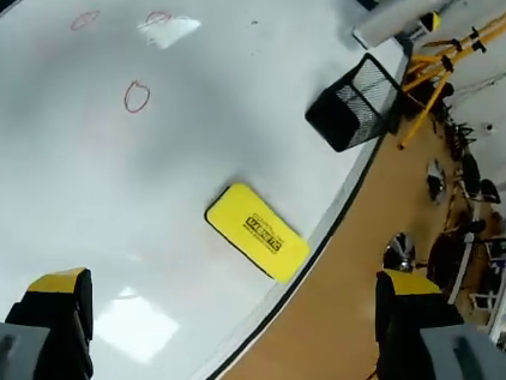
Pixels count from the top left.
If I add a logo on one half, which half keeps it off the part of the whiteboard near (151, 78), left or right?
Right

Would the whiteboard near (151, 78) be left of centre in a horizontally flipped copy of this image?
No

